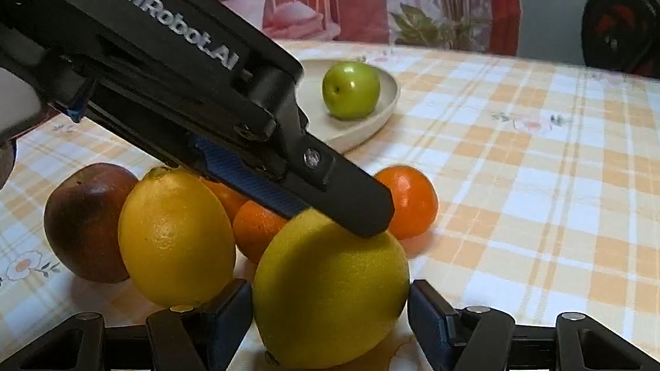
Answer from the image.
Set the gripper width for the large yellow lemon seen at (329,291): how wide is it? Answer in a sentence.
Edge to edge, the large yellow lemon seen at (329,291) spans 0.047 m.

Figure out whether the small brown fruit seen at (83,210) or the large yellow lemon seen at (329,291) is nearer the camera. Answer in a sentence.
Between the large yellow lemon seen at (329,291) and the small brown fruit seen at (83,210), the one that comes first in depth is the large yellow lemon.

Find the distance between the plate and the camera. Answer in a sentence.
The plate sits 0.276 m from the camera.

